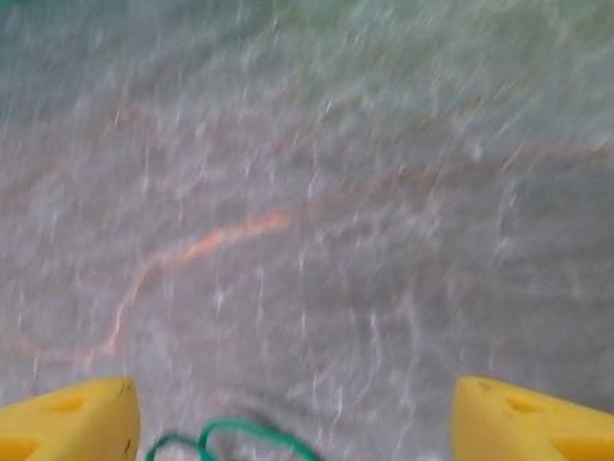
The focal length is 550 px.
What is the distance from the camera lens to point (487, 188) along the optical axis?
6.73 inches

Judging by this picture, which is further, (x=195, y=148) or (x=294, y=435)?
(x=195, y=148)

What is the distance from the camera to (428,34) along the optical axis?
19.6cm

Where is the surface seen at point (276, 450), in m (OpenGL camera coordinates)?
(-0.010, -0.074, -0.188)

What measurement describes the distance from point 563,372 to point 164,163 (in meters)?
0.188

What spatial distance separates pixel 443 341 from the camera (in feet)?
0.548

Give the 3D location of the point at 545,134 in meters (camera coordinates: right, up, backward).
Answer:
(0.072, 0.029, -0.165)

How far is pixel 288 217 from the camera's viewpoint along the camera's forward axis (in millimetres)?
210

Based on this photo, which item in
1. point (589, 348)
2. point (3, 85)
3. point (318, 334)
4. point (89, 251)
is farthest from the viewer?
point (3, 85)

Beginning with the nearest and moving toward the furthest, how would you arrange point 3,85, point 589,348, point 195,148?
1. point 589,348
2. point 195,148
3. point 3,85

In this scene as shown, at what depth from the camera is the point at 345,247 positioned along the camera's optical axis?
193mm

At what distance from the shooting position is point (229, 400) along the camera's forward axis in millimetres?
204

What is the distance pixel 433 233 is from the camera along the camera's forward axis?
17.7 centimetres

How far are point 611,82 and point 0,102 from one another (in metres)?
0.375

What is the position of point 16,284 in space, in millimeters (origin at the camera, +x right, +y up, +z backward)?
(-163, -30, -301)

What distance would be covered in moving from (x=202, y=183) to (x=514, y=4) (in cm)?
14.2

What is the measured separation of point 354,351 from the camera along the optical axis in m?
0.182

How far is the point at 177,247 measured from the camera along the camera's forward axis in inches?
9.39

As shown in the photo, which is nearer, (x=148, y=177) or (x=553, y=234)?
(x=553, y=234)

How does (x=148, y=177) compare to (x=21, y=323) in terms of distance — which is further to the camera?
(x=21, y=323)

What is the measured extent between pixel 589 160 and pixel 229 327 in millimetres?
137

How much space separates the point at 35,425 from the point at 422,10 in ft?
0.607

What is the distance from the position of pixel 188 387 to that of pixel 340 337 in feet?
0.229
